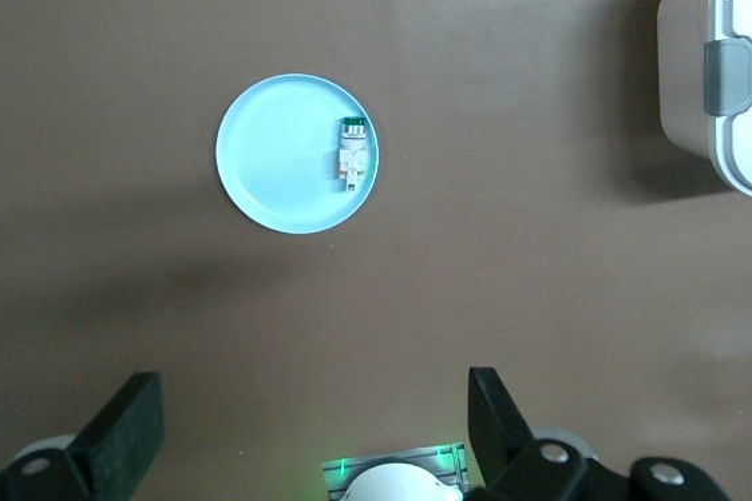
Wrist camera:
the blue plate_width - 18 centimeters
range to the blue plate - 60 centimeters
